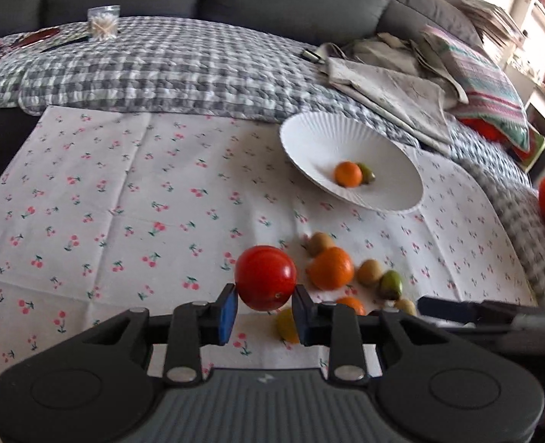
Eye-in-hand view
- Find the distance between the surface at (420, 86) and the camera.
- 57.5 centimeters
- Depth check: is the surface at (331, 65) in front of the surface at (228, 86) from the camera's point of view?
- no
- Need depth of the surface at (466, 123) from the camera.
- 67.5 centimeters
